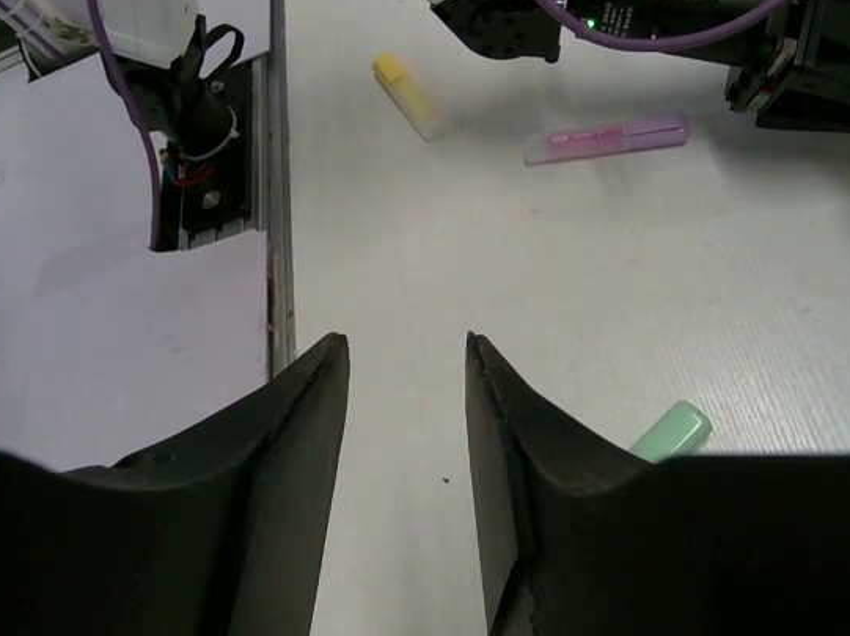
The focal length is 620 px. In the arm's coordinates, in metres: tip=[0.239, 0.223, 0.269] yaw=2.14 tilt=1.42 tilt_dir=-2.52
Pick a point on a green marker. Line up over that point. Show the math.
Green marker: pixel (681, 429)
Going straight down, the gripper lands at: (556, 516)
Gap right in the image ≈ 0.076 m
Gap up in the image ≈ 0.041 m
Image right, in the arm's axes = (cos(yaw), sin(yaw)) = (cos(2.14), sin(2.14)) = (-0.539, 0.842)
Image up, in the arm's axes = (-sin(yaw), cos(yaw)) = (-0.842, -0.539)
Move = gap right × image right + gap up × image up = 0.076 × (-0.539, 0.842) + 0.041 × (-0.842, -0.539) = (-0.075, 0.042) m
Target = tip + move = (0.239, 0.223) + (-0.075, 0.042) = (0.164, 0.265) m
Length of the move = √((-0.075)² + 0.042²) = 0.086 m
Lined up before the move (within 0.02 m)? 0.086 ≥ 0.02, so no
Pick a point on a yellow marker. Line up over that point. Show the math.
Yellow marker: pixel (423, 113)
Going straight down, the gripper lands at: (556, 516)
Gap right in the image ≈ -0.084 m
Gap up in the image ≈ 0.332 m
Image right, in the arm's axes = (cos(yaw), sin(yaw)) = (cos(2.14), sin(2.14)) = (-0.539, 0.842)
Image up, in the arm's axes = (-sin(yaw), cos(yaw)) = (-0.842, -0.539)
Move = gap right × image right + gap up × image up = -0.084 × (-0.539, 0.842) + 0.332 × (-0.842, -0.539) = (-0.234, -0.250) m
Target = tip + move = (0.239, 0.223) + (-0.234, -0.250) = (0.005, -0.027) m
Length of the move = √((-0.234)² + (-0.250)²) = 0.342 m
Lined up before the move (within 0.02 m)? 0.342 ≥ 0.02, so no
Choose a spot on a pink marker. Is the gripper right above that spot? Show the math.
Pink marker: pixel (663, 131)
Going straight down, the gripper lands at: (556, 516)
Gap right in the image ≈ 0.102 m
Gap up in the image ≈ 0.254 m
Image right, in the arm's axes = (cos(yaw), sin(yaw)) = (cos(2.14), sin(2.14)) = (-0.539, 0.842)
Image up, in the arm's axes = (-sin(yaw), cos(yaw)) = (-0.842, -0.539)
Move = gap right × image right + gap up × image up = 0.102 × (-0.539, 0.842) + 0.254 × (-0.842, -0.539) = (-0.269, -0.051) m
Target = tip + move = (0.239, 0.223) + (-0.269, -0.051) = (-0.030, 0.172) m
Length of the move = √((-0.269)² + (-0.051)²) = 0.274 m
Lined up (within 0.02 m)? 0.274 ≥ 0.02, so no
